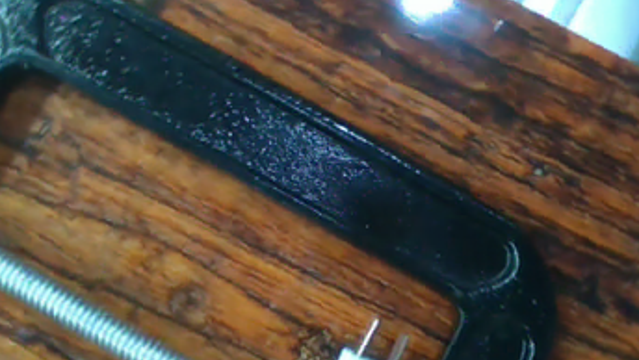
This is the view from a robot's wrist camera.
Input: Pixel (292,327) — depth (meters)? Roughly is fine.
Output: Approx. 0.37 meters.
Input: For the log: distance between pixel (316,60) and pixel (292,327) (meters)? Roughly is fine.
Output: Approx. 0.12 meters.
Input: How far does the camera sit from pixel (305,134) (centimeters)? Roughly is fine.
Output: Approx. 36 centimeters.
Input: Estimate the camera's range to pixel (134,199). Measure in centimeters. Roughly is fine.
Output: Approx. 37 centimeters.
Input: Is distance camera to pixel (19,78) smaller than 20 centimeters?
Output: No.
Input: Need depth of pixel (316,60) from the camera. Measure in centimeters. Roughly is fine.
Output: Approx. 38 centimeters.
